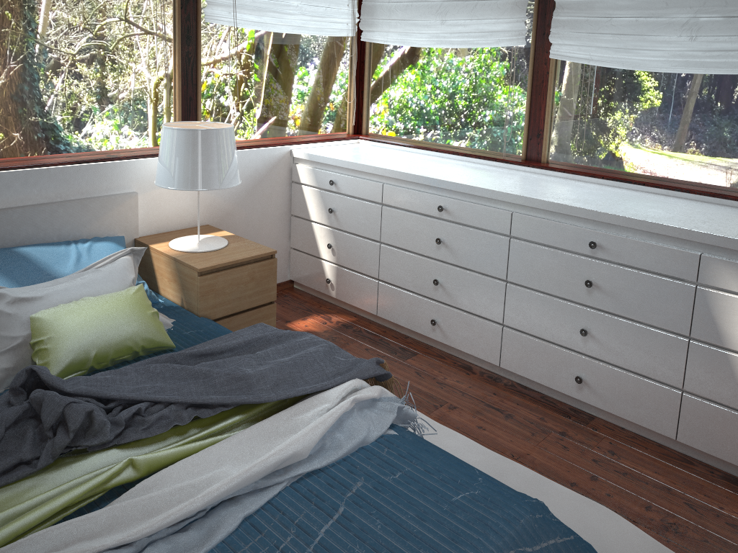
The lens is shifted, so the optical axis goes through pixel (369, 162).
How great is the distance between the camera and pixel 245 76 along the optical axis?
3.68 metres

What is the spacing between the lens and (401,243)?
3.27m

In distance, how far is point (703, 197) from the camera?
2803 millimetres

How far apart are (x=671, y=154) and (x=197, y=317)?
2.32m

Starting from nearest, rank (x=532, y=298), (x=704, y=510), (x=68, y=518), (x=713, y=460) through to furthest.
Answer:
(x=68, y=518) < (x=704, y=510) < (x=713, y=460) < (x=532, y=298)

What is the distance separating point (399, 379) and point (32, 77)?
216cm

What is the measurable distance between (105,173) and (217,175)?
583 mm

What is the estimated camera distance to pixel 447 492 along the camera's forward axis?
169cm

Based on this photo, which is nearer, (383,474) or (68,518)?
(68,518)

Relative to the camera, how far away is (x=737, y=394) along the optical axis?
223 centimetres

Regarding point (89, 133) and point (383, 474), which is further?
point (89, 133)

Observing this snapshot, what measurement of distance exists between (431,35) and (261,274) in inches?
70.0

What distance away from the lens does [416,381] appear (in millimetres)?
2869

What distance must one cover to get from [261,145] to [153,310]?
1440 mm

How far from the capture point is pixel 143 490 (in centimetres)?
159

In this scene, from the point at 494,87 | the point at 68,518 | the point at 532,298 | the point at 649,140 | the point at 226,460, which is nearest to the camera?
the point at 68,518

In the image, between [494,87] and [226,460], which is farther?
[494,87]

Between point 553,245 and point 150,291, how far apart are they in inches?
71.1

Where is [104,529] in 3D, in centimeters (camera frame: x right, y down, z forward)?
(-61, 85, 146)

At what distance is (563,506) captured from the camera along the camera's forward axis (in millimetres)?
2057

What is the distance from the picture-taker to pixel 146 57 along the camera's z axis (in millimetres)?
3227

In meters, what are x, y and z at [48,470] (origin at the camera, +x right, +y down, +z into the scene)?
(-0.82, 0.79, 1.61)

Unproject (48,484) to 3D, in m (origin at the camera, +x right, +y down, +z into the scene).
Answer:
(-0.80, 0.80, 1.56)
